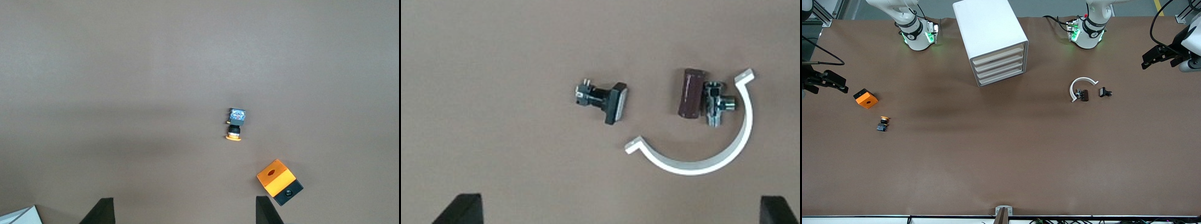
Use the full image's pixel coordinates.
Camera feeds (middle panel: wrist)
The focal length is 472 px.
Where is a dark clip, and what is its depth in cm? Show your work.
Location: (612, 101)
Endpoints: (576, 99), (623, 104)
Size in the image = √((623 − 576)² + (104 − 99)²) = 47 px
Actual size ≈ 6.5 cm
Depth = focal length × actual size / size in the image = 472 × 6.5 / 47 = 65.3 cm
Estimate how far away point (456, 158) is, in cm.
66.8
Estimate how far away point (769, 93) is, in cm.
62.7
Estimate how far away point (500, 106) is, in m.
0.648
